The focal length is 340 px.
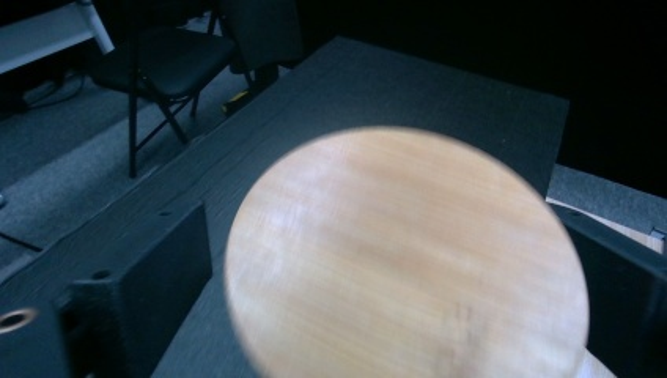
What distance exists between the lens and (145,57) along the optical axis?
1.18m

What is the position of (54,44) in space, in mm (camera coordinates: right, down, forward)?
(-1303, -673, 1580)

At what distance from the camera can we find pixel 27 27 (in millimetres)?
1543

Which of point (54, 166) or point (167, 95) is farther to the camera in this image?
point (54, 166)

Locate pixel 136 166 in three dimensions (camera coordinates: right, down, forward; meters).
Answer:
(-0.804, -0.094, 1.382)

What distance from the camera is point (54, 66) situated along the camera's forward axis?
182.7 centimetres

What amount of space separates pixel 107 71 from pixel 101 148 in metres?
0.54

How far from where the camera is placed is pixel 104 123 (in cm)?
165.2

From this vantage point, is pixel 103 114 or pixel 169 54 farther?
pixel 103 114

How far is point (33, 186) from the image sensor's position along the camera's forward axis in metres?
1.37

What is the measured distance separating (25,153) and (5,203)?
0.30 m

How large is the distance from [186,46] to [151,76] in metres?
0.22

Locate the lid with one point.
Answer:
(409,252)

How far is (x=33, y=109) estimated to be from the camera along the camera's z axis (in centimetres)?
172.2

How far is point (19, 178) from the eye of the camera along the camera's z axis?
139.8cm

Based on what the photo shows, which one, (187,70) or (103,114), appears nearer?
(187,70)

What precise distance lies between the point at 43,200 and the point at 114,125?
481mm

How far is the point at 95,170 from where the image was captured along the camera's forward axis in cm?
143.4
